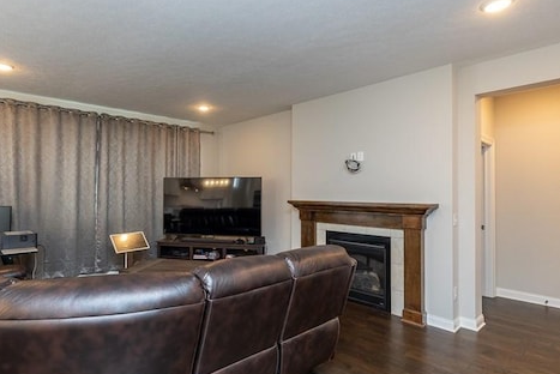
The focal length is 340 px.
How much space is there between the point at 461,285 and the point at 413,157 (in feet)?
4.39

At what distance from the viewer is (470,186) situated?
3527mm

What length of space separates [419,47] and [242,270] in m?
2.48

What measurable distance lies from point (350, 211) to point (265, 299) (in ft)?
8.20

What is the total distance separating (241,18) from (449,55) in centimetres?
196

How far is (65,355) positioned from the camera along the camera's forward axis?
1.15m

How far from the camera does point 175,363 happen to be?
1.40 meters

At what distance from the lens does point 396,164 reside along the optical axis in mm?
3866

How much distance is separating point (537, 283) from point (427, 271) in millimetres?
1686

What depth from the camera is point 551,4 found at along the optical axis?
7.98 feet

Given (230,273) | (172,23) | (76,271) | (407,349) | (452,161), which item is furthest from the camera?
(76,271)

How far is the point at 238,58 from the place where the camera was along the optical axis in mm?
3079

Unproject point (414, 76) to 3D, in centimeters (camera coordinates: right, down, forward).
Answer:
(135, -114, 371)

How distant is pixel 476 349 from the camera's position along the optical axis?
9.97 feet

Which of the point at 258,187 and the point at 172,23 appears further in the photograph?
the point at 258,187

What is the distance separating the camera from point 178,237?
5.00 metres

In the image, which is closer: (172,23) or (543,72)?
(172,23)

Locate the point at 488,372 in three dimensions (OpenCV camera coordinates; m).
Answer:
(1.48, 1.33, 2.65)

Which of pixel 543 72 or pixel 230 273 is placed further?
pixel 543 72

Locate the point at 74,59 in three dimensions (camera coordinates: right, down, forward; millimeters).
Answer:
(-1875, -1166, 2948)

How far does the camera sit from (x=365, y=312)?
3.85 metres

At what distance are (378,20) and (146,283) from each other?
232 cm

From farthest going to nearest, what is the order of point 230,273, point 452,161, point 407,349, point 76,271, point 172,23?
point 76,271
point 452,161
point 407,349
point 172,23
point 230,273
